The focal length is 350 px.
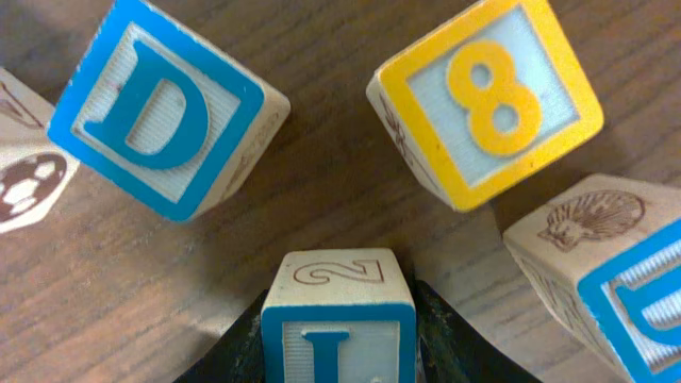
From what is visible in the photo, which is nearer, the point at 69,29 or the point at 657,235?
the point at 657,235

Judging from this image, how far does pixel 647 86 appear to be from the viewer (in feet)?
0.289

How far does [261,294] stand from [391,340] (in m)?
0.040

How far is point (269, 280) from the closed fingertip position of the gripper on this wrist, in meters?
0.021

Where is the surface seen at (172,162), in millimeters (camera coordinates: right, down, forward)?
(-29, -5, 61)

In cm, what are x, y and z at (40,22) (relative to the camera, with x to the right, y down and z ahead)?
(-7.5, -4.2, 8.7)

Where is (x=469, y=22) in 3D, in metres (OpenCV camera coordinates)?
(0.022, -0.027, 0.056)

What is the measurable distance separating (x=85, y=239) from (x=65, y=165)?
0.075 feet

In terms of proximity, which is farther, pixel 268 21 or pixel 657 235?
pixel 268 21

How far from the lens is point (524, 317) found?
0.100m

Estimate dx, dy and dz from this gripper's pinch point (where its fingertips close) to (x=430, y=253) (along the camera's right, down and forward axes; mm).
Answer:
(26, -17, 2)

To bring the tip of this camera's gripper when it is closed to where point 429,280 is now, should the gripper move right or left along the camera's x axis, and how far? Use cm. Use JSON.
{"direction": "right", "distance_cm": 2.6}

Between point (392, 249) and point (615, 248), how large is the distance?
0.049 metres

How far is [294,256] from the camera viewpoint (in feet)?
0.307

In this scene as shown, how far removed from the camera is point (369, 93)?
81 millimetres

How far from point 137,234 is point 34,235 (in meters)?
0.029

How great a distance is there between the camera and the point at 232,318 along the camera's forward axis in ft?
0.329

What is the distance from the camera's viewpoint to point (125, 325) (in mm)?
101

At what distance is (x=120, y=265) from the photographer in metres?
0.098

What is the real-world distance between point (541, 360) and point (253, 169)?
0.101 m

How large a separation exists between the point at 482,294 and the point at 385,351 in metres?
0.039

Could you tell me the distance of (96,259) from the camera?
0.320 ft

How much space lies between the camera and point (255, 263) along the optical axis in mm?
97

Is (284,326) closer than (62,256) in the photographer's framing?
Yes
